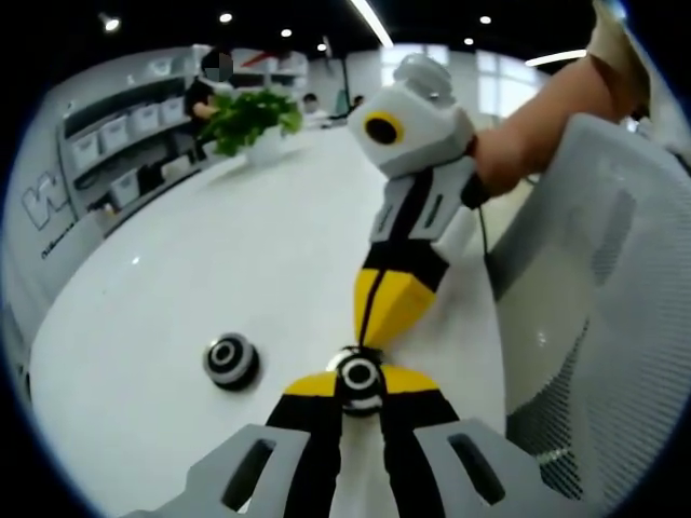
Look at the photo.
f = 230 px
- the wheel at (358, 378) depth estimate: 4.8 in
